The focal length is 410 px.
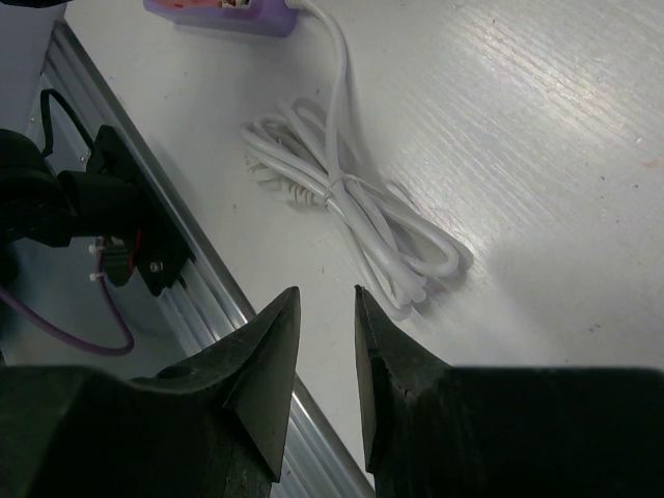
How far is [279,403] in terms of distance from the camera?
10.8cm

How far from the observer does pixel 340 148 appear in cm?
27.8

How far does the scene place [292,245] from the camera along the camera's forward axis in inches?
12.14

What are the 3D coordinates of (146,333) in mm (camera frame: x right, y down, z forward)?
(-205, 92, 431)

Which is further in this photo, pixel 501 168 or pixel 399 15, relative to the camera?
pixel 399 15

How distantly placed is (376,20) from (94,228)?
305 millimetres

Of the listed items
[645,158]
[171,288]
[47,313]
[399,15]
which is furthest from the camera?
[47,313]

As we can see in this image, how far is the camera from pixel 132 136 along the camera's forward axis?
0.434m

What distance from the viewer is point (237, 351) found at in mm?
88

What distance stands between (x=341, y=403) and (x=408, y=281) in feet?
0.407

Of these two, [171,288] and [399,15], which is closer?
[399,15]

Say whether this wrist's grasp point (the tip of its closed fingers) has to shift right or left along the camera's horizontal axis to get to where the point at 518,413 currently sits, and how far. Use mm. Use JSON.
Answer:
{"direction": "right", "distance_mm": 19}

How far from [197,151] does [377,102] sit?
0.617 feet

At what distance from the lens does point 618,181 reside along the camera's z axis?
188 mm

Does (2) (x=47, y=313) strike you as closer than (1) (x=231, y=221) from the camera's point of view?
No

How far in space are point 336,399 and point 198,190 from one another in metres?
0.220

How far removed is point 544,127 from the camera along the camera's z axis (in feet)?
0.673

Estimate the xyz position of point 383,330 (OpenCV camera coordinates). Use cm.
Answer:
(1.1, 2.1, 10.1)

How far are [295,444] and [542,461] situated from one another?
31.9cm

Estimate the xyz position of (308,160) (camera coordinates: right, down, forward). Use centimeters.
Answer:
(-2.1, -5.9, 27.7)

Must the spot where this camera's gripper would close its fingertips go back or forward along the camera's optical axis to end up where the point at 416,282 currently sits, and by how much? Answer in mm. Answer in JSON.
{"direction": "forward", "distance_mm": 65}

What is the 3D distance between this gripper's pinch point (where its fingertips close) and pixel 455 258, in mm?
103

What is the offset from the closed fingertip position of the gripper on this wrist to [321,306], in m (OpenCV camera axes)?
(-0.008, 0.024, 0.145)

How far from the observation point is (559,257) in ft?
0.670

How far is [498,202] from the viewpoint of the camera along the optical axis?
22.0 cm

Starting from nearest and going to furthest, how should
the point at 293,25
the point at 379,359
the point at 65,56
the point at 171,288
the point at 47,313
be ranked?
the point at 379,359, the point at 293,25, the point at 171,288, the point at 65,56, the point at 47,313

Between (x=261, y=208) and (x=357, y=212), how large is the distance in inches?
4.57
